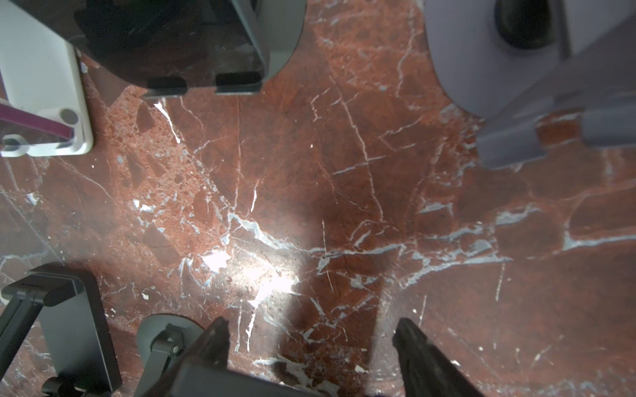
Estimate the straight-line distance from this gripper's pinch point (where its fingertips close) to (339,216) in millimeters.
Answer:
58

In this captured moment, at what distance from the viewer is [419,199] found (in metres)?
0.119

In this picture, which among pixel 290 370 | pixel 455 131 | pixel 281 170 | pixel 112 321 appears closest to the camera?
pixel 455 131

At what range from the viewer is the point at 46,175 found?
0.585 ft

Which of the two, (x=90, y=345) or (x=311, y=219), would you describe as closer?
(x=311, y=219)

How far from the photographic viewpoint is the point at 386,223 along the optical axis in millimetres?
125

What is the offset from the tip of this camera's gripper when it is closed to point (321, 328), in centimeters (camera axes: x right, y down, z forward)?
(0.9, 2.9, 5.3)

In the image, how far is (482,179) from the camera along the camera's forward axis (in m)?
0.110

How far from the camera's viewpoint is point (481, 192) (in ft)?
0.366

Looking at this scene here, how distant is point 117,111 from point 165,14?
0.121 metres

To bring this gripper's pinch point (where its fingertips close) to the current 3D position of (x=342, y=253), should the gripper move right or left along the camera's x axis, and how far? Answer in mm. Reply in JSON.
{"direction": "right", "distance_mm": 21}

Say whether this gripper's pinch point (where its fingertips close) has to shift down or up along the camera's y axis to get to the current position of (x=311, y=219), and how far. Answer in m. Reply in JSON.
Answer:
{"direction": "up", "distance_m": 0.040}

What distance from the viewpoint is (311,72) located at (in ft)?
0.387

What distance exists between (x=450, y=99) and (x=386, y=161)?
1.53 inches

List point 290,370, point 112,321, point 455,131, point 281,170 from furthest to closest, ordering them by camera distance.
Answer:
point 112,321, point 290,370, point 281,170, point 455,131

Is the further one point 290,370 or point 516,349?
point 290,370

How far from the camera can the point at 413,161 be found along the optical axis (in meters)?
0.116

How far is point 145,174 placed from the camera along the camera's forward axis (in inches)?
6.13

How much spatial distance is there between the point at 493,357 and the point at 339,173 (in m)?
0.131

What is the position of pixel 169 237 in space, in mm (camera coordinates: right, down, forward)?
(-101, 25, 162)

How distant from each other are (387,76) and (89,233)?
0.790 ft

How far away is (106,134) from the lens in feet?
0.512

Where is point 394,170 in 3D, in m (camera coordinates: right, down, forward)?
(0.045, -0.014, 0.119)

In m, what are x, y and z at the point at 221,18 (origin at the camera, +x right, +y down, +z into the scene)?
(-0.026, -0.050, 0.065)

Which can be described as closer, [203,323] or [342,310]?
[342,310]

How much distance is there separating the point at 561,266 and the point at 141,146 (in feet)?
0.817
